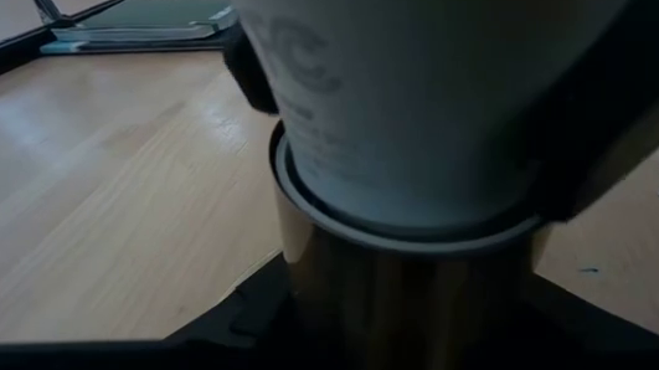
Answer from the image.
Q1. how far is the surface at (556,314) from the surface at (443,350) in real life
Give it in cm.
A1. About 1.9 cm

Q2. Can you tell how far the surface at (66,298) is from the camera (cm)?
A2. About 14.6 cm

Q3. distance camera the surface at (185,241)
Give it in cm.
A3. About 16.4 cm

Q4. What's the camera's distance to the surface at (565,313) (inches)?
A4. About 2.5 in

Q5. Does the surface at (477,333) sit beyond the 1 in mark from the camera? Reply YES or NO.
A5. YES

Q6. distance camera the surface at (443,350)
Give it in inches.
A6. About 2.6 in

